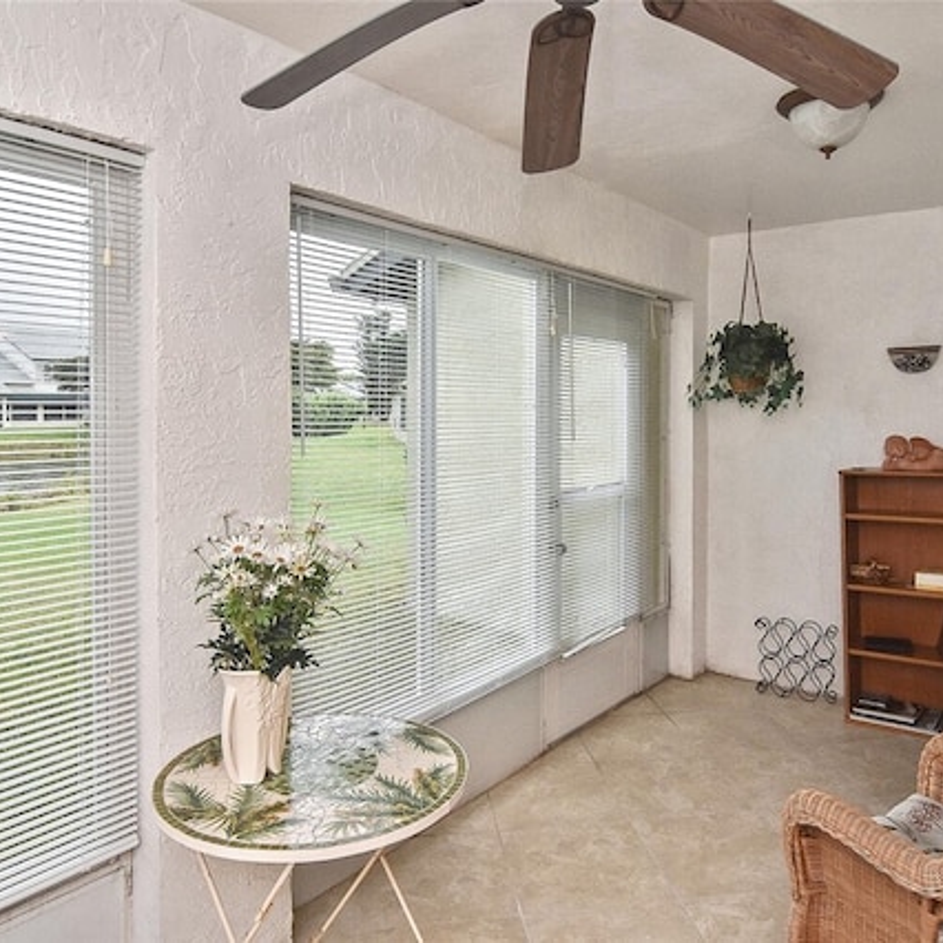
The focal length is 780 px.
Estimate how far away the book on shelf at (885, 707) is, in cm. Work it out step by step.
Edges: (850, 704), (921, 714)
True span: about 35.3 cm
Span in the image = sqrt((921 - 850)^2 + (714 - 704)^2) = 72 px
Distance from the camera = focal length * true span / span in the image = 780 * 35.3 / 72 = 382.4 cm
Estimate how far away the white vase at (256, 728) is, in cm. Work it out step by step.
Edges: (252, 671), (253, 785)
True span: about 26.3 cm
Span in the image = sqrt((253 - 252)^2 + (785 - 671)^2) = 114 px
Distance from the camera = focal length * true span / span in the image = 780 * 26.3 / 114 = 179.9 cm
